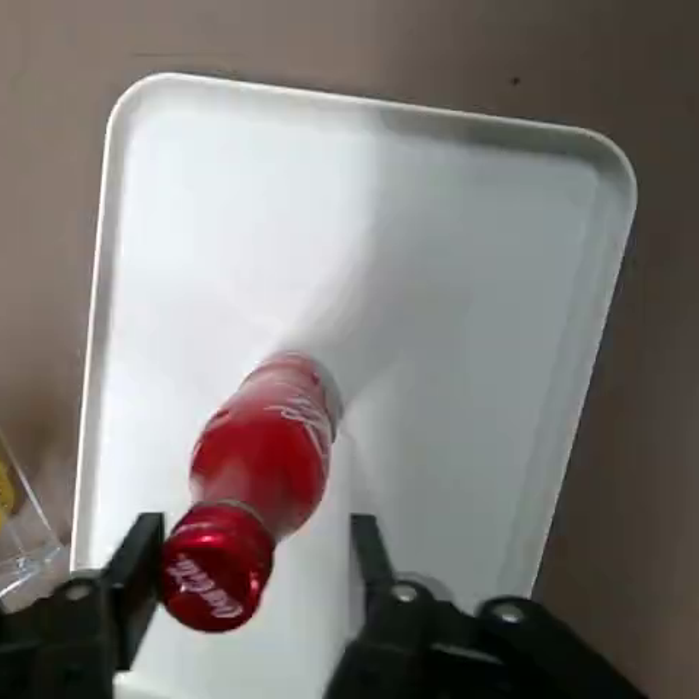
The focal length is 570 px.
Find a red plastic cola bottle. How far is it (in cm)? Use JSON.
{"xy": [259, 469], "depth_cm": 18.0}
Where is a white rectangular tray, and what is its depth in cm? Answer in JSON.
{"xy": [434, 251], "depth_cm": 29.5}
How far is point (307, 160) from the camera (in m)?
0.295
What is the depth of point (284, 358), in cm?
30.6
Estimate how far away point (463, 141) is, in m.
0.284
